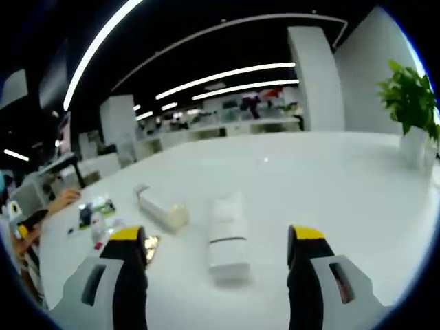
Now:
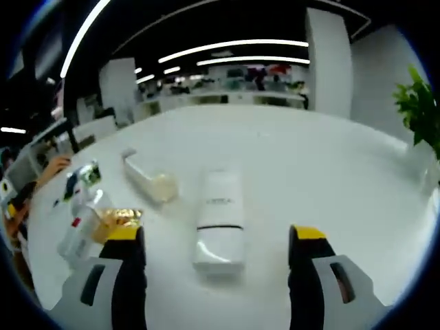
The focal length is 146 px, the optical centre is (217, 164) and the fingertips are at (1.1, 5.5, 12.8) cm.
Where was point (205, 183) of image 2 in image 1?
[212, 208]
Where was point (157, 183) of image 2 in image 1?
[172, 212]
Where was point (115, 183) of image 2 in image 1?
[131, 215]
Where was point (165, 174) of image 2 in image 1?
[178, 204]
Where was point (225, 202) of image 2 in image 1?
[230, 221]
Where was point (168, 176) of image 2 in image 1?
[180, 205]
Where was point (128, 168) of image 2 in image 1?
[143, 201]
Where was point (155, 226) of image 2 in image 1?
[172, 247]
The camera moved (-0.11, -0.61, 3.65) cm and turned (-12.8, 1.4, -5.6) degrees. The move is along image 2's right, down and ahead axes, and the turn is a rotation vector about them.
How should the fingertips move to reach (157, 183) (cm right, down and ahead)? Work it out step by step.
Match in image 1: (172, 212)
Lens distortion: small
With the camera's turn undone = (172, 212) rotated by (12.8, -1.4, 5.6) degrees = (167, 174)
Disparity in x = 167 − 157 = 10 px
Pixels from centre = 167 − 217 = -50 px
Depth = (focal length × move right − pixels from centre × move ahead) / disparity = (146 × (-0.11) − (-50) × 3.65) / 10 = (-16.06 − (-182.5)) / 10 = 166.44 / 10 = 16.6 cm
Right of the camera ≈ -7.3 cm
Down from the camera ≈ 2.3 cm
Offset = (right, down, depth) − fingertips = (-7.3, 2.3, 16.6) − (1.1, 5.5, 12.8) = (-8.4, -3.2, 3.8) cm
Would closing now pinch that exact spot? no
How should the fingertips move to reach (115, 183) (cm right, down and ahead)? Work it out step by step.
Match in image 1: (131, 215)
Lens distortion: too large to triangulate
Depth ≈ 22.7 cm
Right of the camera ≈ -19.4 cm
Down from the camera ≈ 3.5 cm
Offset = (right, down, depth) − fingertips = (-19.4, 3.5, 22.7) − (1.1, 5.5, 12.8) = (-20.5, -2.0, 9.9) cm
Would closing now pinch that exact spot? no
